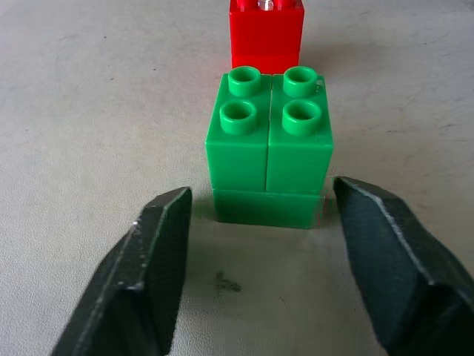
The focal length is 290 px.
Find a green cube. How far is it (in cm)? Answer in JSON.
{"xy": [238, 135], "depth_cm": 8.0}
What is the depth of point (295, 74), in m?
0.092
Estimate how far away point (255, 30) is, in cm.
12.6
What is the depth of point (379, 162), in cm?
11.3
